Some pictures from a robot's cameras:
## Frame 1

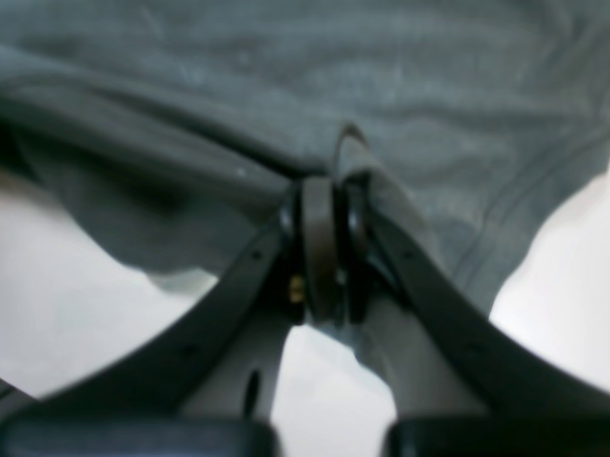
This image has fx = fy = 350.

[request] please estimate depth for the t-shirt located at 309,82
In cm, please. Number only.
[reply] 18.0
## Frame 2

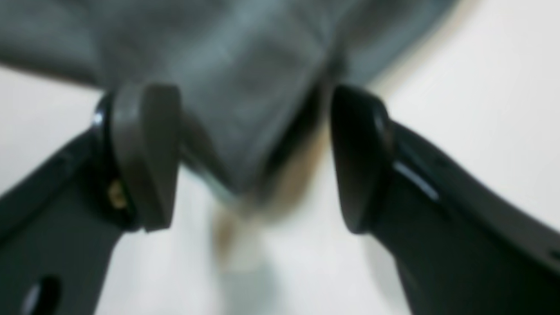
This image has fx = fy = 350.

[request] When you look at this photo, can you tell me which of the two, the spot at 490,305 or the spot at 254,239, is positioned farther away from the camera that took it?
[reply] spot at 254,239
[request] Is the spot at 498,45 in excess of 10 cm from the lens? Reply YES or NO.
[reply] YES
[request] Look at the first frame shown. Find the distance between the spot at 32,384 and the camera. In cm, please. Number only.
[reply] 23.2
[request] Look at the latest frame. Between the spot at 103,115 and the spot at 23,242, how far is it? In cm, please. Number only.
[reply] 3.0
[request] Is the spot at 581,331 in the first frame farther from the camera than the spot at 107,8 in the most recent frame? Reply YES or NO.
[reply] YES
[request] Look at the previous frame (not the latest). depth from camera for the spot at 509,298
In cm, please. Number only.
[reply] 19.2
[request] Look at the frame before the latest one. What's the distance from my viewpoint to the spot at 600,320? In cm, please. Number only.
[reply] 18.8
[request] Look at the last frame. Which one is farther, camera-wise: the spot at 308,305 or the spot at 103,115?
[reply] spot at 308,305
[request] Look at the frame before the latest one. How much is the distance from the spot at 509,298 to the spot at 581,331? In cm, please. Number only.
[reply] 4.8
